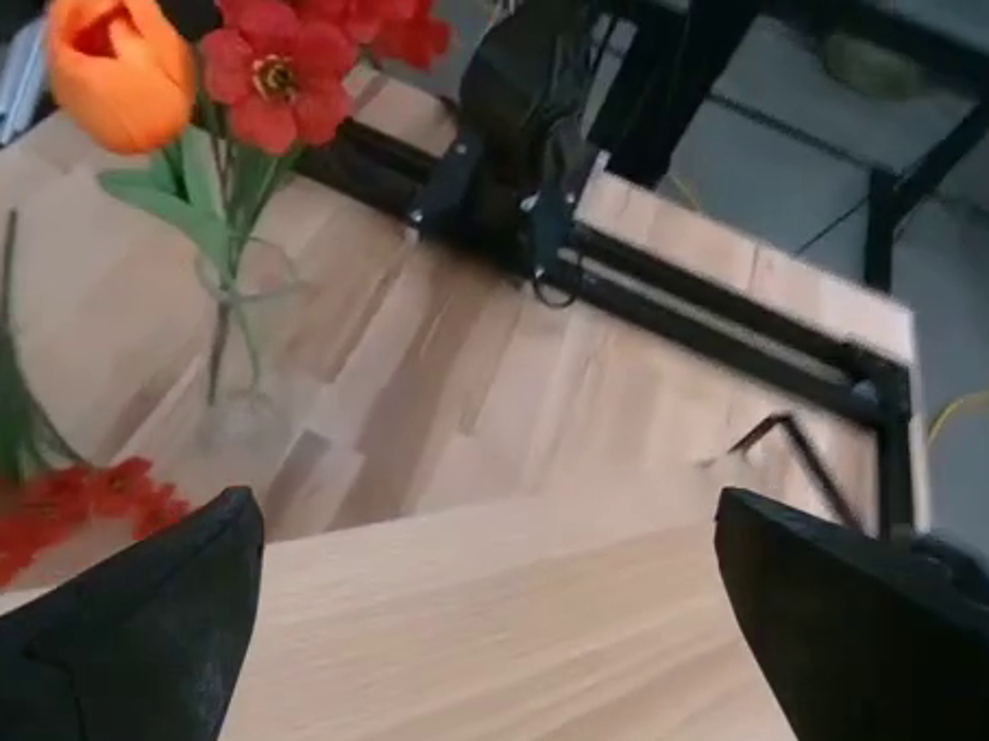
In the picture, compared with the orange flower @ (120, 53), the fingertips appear lower.
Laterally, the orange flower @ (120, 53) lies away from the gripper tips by 8 cm left.
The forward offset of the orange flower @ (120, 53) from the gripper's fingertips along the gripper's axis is 8 cm.
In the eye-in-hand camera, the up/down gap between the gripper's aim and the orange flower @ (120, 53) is 7 cm up.
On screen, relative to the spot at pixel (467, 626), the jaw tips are higher.
